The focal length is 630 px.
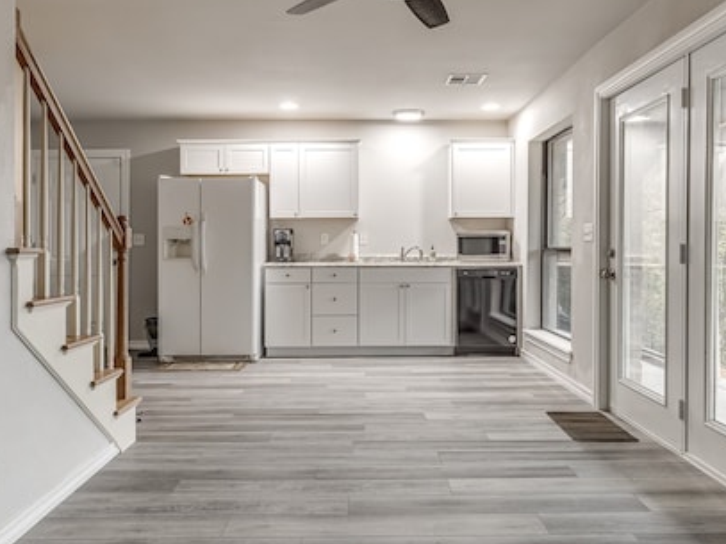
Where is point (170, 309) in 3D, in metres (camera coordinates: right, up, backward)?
(-1.78, -0.34, -6.02)

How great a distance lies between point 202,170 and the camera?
6.55 metres

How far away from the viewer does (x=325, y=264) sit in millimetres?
6240

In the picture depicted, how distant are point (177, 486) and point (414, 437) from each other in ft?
4.19

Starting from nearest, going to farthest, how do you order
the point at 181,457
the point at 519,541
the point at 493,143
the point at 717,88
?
the point at 519,541, the point at 717,88, the point at 181,457, the point at 493,143

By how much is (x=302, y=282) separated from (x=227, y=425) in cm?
253

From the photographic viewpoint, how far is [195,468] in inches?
122

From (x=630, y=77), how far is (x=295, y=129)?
12.6ft

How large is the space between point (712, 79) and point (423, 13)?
1362mm

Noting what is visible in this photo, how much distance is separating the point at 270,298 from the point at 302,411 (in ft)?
7.33

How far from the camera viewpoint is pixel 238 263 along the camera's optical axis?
597cm

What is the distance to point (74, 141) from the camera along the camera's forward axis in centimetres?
301

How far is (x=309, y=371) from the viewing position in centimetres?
551

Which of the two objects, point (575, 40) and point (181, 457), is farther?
point (575, 40)

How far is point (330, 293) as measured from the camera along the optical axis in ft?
20.3

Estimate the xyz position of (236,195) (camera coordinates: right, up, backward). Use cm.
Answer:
(-117, 72, -595)

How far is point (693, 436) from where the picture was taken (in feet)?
9.84

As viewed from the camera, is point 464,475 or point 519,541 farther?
point 464,475

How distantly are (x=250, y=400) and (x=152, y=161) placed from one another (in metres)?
3.42

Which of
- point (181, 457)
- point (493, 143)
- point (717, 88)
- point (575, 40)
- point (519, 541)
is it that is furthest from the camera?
point (493, 143)

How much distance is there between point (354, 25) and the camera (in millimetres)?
3779

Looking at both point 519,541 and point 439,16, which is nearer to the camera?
point 519,541

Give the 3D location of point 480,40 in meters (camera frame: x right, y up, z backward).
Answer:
(0.77, 1.52, -4.02)
